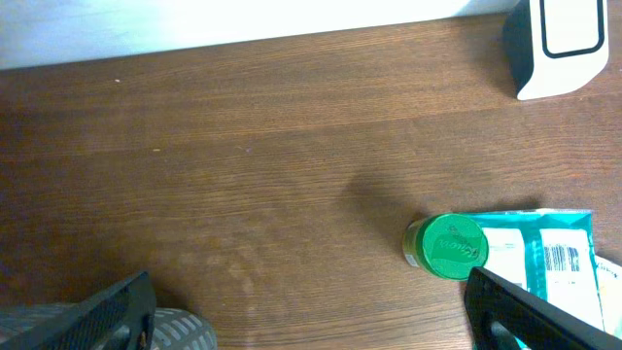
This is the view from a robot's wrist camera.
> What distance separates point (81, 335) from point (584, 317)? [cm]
Around 46.1 cm.
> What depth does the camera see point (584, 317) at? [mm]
Approximately 343 mm.
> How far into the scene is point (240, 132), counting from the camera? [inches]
I'd say 17.3 in.
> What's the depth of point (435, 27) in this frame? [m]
Close to 0.463 m.
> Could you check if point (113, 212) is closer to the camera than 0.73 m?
yes
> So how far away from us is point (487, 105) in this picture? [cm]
That's 43.5 cm.
